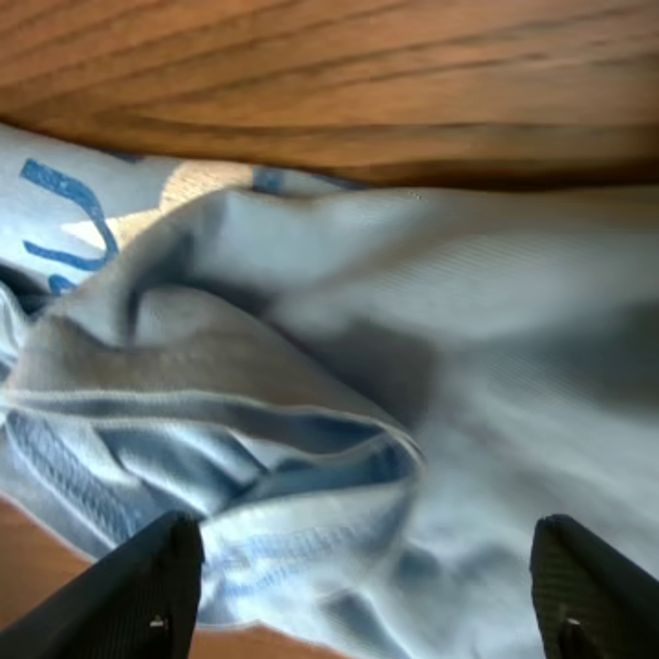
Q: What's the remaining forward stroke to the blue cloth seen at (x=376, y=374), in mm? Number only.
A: 53
